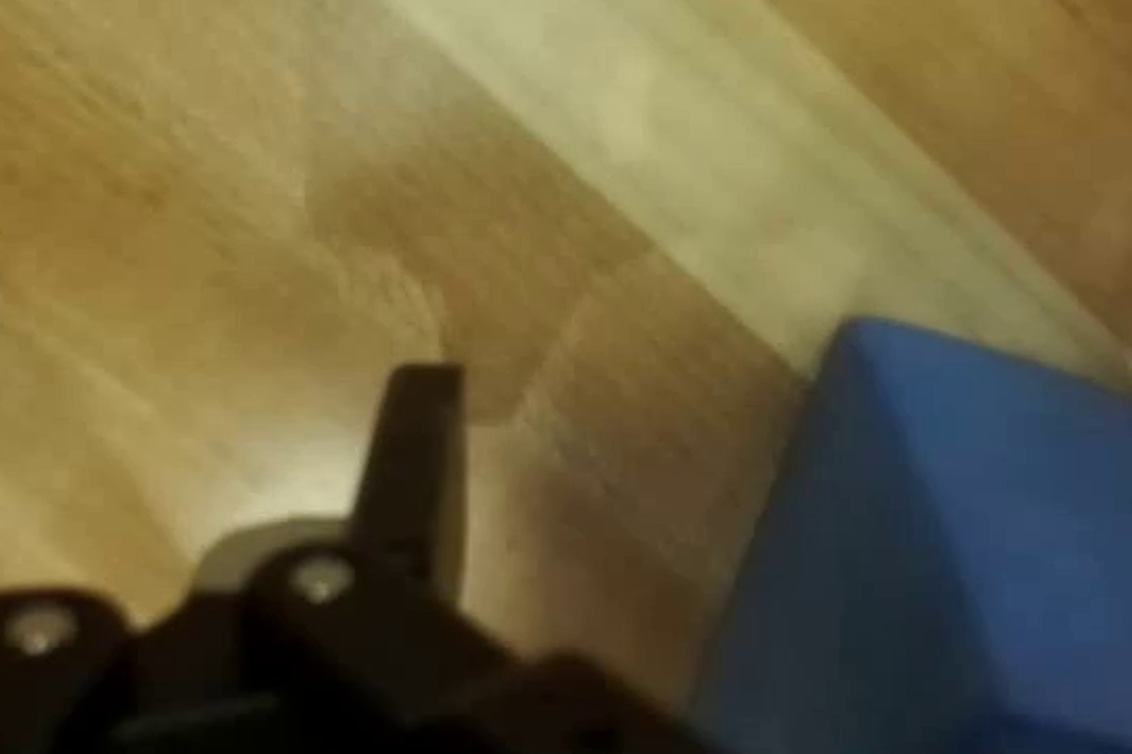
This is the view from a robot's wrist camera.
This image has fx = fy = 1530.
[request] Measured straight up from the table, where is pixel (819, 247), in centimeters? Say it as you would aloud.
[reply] zero centimetres
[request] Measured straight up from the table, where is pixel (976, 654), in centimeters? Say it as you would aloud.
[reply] six centimetres
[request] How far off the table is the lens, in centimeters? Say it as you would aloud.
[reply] sixteen centimetres
